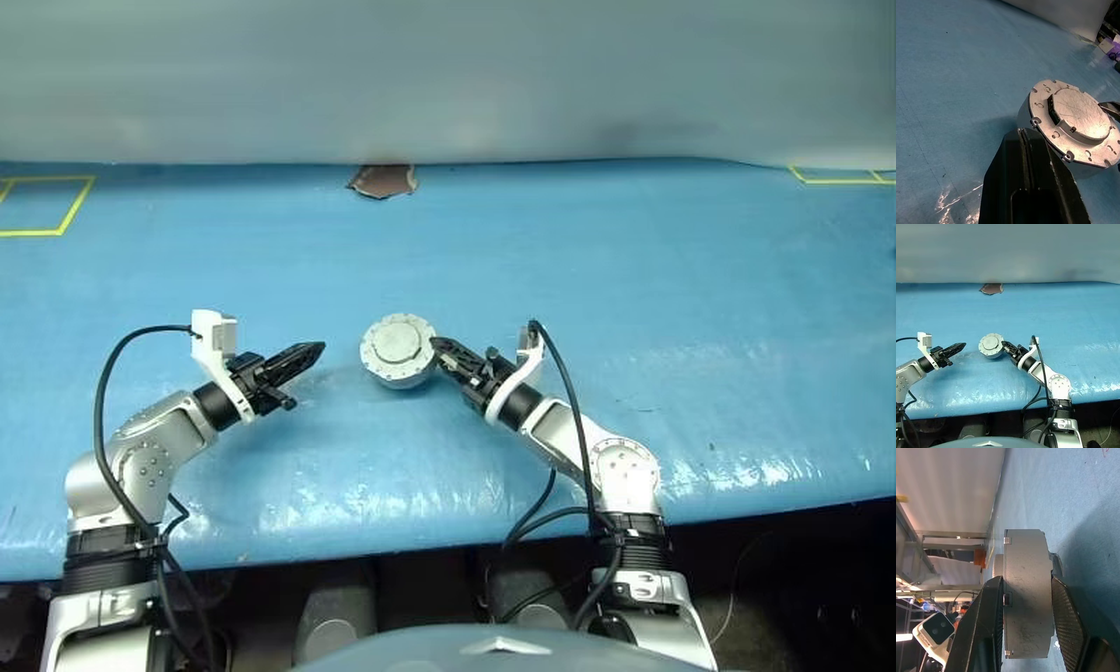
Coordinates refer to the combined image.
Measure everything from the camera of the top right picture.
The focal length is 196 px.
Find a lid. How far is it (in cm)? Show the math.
Pixel: (1075, 120)
Edge pixels: (1036, 84), (1112, 165)
Size in the image = √((1112 - 1036)² + (165 - 84)²) = 111 px
Real size ≈ 8.8 cm
Distance from the camera = focal length · real size / size in the image = 196 · 8.8 / 111 = 15.5 cm
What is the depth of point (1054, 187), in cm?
6.2
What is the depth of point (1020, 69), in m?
0.330
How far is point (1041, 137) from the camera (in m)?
0.085
